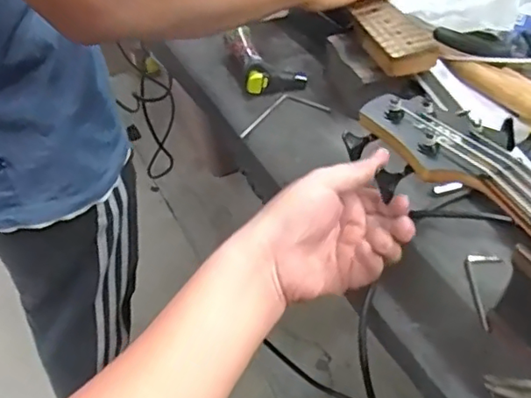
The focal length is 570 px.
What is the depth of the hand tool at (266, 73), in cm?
71.3
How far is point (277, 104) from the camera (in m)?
0.66
